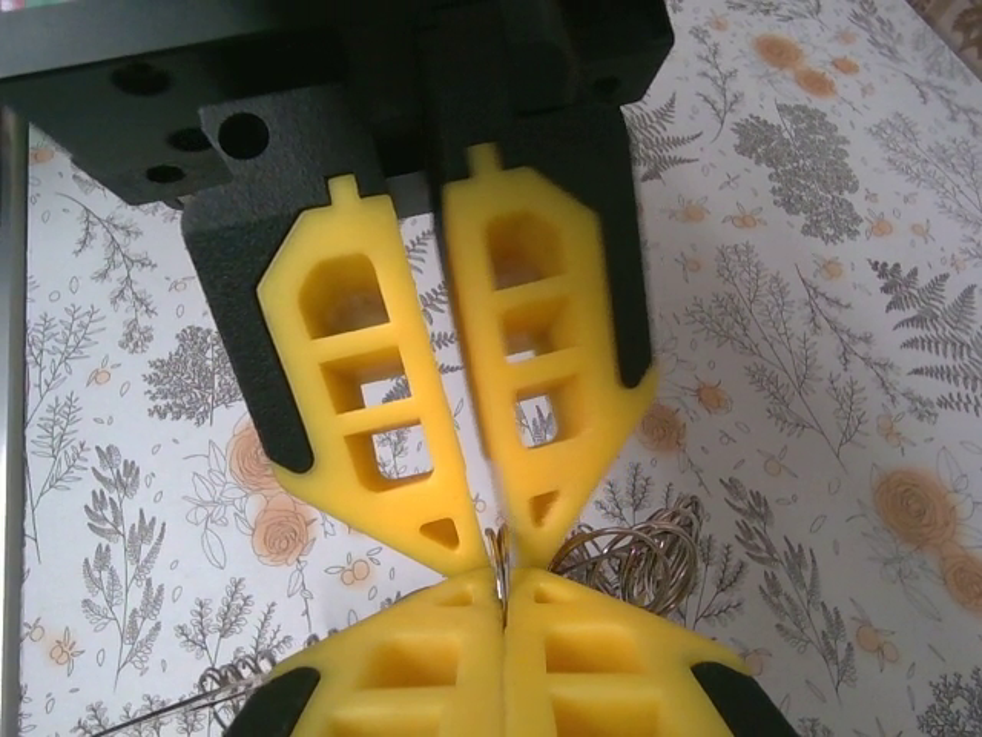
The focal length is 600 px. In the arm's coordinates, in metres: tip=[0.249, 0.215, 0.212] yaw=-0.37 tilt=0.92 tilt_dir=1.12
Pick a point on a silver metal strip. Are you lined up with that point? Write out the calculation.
Silver metal strip: at (8, 310)
Going straight down, the gripper lands at: (453, 648)
Offset right in the image ~ -0.247 m
Offset up in the image ~ 0.170 m
Image right, in the arm's axes = (cos(yaw), sin(yaw)) = (cos(-0.37), sin(-0.37)) = (0.932, -0.362)
Image up, in the arm's axes = (-sin(yaw), cos(yaw)) = (0.362, 0.932)
Move = offset right * image right + offset up * image up = -0.247 * (0.932, -0.362) + 0.170 * (0.362, 0.932) = (-0.169, 0.248) m
New position = tip + move = (0.249, 0.215) + (-0.169, 0.248) = (0.080, 0.463) m
Distance to move = sqrt((-0.169)**2 + 0.248**2) = 0.300 m
Lined up (within 0.02 m)? 0.300 >= 0.02, so no
